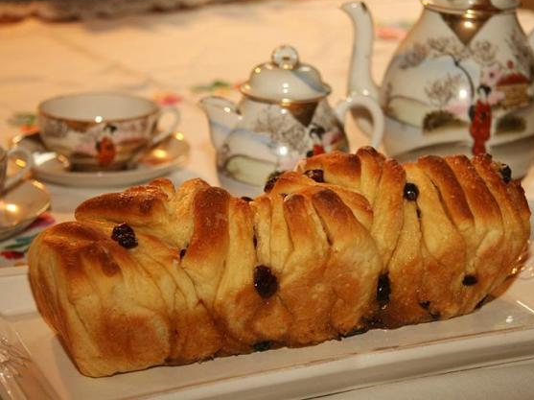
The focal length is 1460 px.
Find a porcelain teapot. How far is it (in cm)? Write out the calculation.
Position in the image: (279, 122)
Opposite edges: (216, 149), (369, 97)
Size in pixels = √((369 - 216)² + (149 - 97)²) = 162 px
Real size ≈ 11.7 cm
Depth = focal length × real size / size in pixels = 1460 × 11.7 / 162 = 105.4 cm
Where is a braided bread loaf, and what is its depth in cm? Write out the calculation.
Position in the image: (277, 259)
Opposite edges: (35, 297), (526, 217)
Size in pixels = √((526 - 35)² + (297 - 217)²) = 497 px
Real size ≈ 29.1 cm
Depth = focal length × real size / size in pixels = 1460 × 29.1 / 497 = 85.5 cm
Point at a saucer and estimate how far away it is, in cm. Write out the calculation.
Position in the image: (94, 179)
Opposite edges: (33, 166), (186, 160)
Size in pixels = √((186 - 33)² + (166 - 160)²) = 153 px
Real size ≈ 12.0 cm
Depth = focal length × real size / size in pixels = 1460 × 12.0 / 153 = 114.5 cm
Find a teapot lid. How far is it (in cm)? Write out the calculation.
Position in the image: (285, 80)
Opposite edges: (242, 84), (329, 86)
Size in pixels = √((329 - 242)² + (86 - 84)²) = 87 px
Real size ≈ 6.3 cm
Depth = focal length × real size / size in pixels = 1460 × 6.3 / 87 = 105.7 cm
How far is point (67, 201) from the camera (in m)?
1.07
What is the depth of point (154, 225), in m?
0.86
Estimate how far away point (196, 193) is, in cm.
86.8
